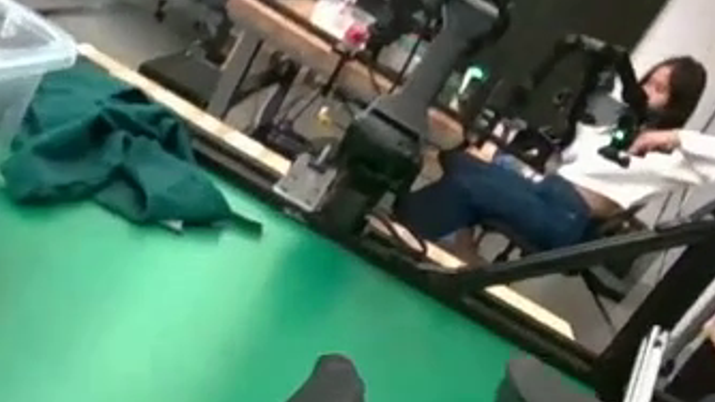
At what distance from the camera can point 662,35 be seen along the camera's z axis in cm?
438.3

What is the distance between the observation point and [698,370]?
3172mm

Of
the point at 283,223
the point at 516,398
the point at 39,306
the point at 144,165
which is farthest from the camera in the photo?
the point at 283,223

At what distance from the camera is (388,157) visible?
2.485 ft

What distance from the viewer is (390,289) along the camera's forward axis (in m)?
0.758

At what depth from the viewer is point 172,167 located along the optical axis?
649 mm

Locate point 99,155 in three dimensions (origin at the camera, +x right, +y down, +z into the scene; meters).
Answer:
(-0.227, -0.039, 0.618)

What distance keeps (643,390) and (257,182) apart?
48.7 cm

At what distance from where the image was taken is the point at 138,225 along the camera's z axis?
1.942 ft

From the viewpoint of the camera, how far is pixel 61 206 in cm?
55.7

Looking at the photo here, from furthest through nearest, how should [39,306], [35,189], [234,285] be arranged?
1. [234,285]
2. [35,189]
3. [39,306]

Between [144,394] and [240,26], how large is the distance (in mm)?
1882

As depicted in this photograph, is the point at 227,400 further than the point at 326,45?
No

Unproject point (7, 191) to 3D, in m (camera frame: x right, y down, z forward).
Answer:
(-0.269, -0.007, 0.536)

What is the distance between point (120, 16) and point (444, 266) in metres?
4.599

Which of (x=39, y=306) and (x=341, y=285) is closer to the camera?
(x=39, y=306)

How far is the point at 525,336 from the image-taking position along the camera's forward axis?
0.811 meters

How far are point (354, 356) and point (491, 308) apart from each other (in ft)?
0.975

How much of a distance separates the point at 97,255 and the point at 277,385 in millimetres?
169

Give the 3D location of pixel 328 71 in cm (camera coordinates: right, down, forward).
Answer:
(-8.5, -37.4, 208.5)

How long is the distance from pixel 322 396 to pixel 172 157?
59.9 cm

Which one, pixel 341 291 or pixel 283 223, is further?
pixel 283 223

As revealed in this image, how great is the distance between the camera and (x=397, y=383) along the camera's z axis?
583 mm
